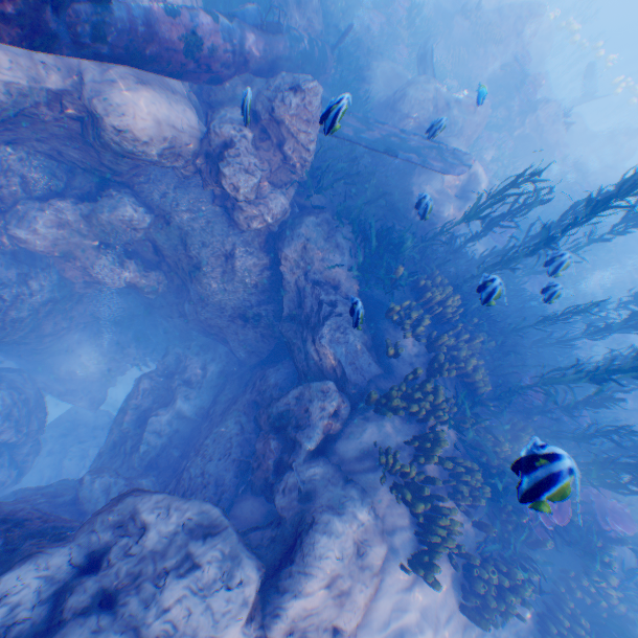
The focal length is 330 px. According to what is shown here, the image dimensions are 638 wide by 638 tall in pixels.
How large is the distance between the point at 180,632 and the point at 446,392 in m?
6.93

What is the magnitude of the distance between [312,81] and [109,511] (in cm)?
938

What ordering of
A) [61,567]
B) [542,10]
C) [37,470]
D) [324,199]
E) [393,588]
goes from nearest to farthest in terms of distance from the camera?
[61,567]
[393,588]
[324,199]
[37,470]
[542,10]

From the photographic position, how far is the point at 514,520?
7704mm

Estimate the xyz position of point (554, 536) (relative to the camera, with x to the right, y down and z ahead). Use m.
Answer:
(5.93, 5.46, 8.52)

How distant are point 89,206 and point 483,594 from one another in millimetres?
12417

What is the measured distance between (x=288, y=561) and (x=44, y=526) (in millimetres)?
4268

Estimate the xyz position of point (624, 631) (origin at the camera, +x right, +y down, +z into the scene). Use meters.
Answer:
(7.15, 7.31, 7.95)

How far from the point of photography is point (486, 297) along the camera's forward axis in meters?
5.83

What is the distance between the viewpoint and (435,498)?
276 inches

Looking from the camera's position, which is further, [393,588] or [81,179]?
[81,179]

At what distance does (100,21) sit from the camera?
5108 millimetres

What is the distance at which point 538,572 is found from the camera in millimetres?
7592

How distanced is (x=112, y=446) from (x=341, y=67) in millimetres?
16616

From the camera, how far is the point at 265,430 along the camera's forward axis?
7.94 m

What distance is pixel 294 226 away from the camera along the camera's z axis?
8907 mm

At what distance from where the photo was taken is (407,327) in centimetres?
829

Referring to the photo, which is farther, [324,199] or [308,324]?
[324,199]

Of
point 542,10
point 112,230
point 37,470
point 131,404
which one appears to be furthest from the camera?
point 542,10

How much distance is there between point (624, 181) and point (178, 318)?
1270cm

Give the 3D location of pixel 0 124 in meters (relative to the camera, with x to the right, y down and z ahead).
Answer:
(-6.07, -3.70, 6.29)

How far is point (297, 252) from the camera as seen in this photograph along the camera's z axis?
877 cm

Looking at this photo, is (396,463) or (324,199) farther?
(324,199)
